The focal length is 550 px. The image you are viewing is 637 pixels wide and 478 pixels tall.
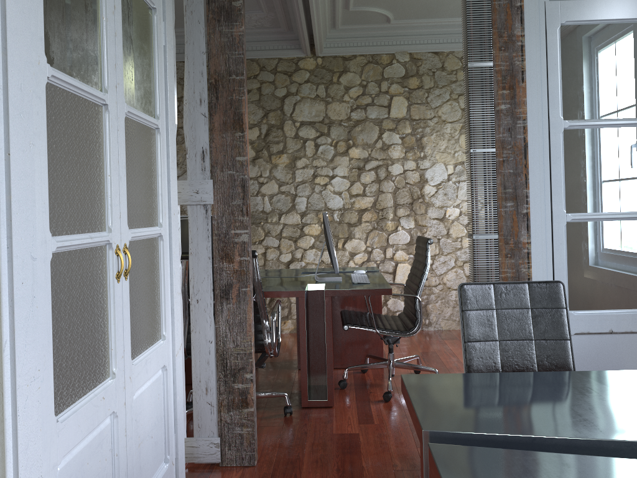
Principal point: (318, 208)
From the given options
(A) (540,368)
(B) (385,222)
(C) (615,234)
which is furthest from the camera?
(B) (385,222)

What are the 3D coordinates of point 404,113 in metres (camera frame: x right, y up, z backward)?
(0.86, 0.95, -5.53)

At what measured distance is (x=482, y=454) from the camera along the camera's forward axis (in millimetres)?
1268

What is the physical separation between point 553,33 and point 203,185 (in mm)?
1793

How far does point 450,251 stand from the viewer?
217 inches

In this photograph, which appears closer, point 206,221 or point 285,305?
point 206,221

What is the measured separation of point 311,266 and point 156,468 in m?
3.51

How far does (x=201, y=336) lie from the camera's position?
2.69 m

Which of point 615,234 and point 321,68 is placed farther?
point 321,68

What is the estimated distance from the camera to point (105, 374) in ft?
5.49

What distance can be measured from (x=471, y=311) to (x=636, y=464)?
1033 millimetres

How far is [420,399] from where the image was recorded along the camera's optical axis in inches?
64.8

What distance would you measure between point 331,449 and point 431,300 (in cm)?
289

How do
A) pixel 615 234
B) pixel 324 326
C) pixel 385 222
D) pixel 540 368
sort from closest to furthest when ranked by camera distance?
pixel 540 368 < pixel 615 234 < pixel 324 326 < pixel 385 222

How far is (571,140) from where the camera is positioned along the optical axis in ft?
8.38

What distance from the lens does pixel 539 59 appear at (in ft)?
8.36

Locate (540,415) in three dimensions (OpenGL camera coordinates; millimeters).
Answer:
(601, -561, -1492)

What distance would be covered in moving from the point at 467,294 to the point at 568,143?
92 cm

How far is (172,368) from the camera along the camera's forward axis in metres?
2.28

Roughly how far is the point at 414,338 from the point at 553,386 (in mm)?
3504

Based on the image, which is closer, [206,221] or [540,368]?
[540,368]

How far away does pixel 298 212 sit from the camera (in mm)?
5547

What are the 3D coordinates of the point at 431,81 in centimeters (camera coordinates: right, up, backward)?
(113, 126, -551)
